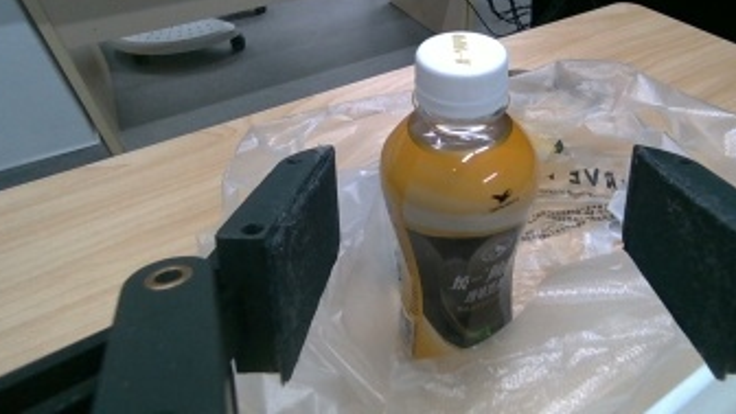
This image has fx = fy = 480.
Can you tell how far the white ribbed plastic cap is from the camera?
14.8 cm
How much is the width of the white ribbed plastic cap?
2.8 cm
